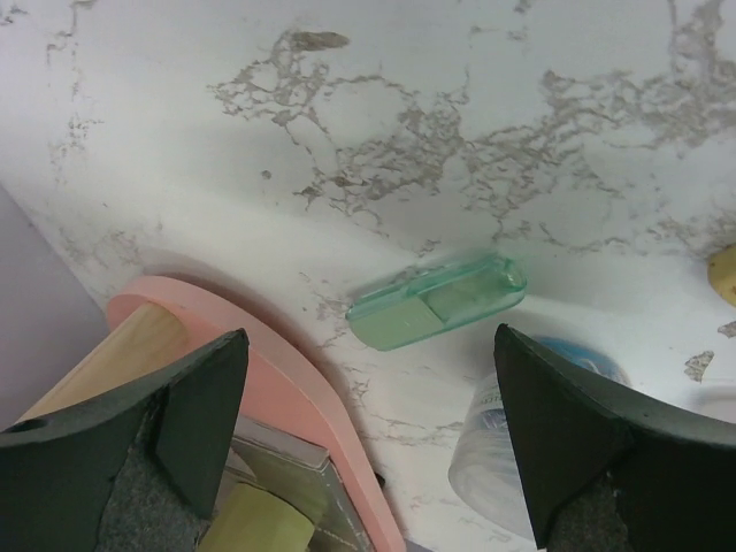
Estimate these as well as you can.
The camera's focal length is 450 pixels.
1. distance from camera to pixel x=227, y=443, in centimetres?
12.8 centimetres
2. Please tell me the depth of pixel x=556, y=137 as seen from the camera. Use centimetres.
12.1 centimetres
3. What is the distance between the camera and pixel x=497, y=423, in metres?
0.158 metres
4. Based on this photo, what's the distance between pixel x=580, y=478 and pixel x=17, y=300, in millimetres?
371 millimetres
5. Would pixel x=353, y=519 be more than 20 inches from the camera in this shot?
No
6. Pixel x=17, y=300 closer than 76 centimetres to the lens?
Yes
